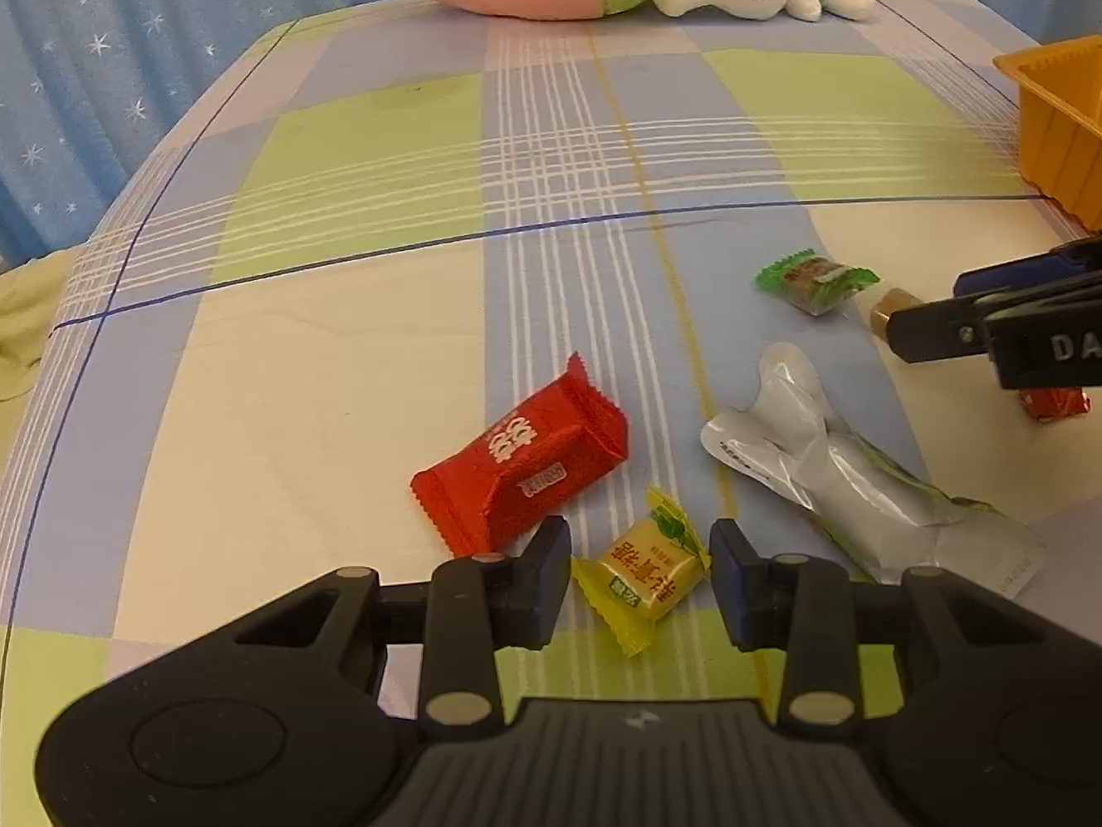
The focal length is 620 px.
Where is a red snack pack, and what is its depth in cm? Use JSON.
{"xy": [525, 466], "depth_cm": 16.8}
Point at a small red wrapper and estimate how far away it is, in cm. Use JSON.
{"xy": [1056, 404], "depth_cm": 19.5}
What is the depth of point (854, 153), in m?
0.307
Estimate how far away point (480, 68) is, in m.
0.372
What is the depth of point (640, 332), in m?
0.230
